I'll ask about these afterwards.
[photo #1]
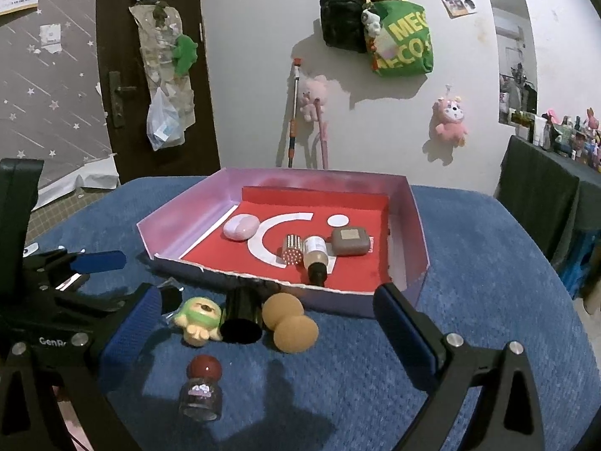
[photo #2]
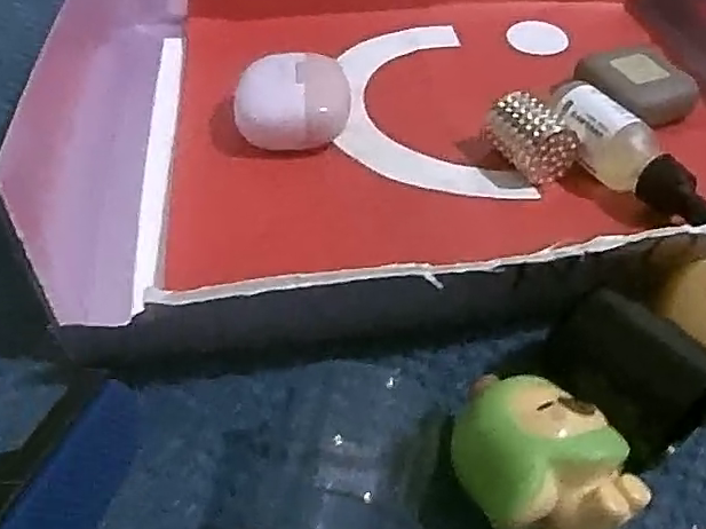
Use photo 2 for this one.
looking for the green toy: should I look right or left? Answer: right
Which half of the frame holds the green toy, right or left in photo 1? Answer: left
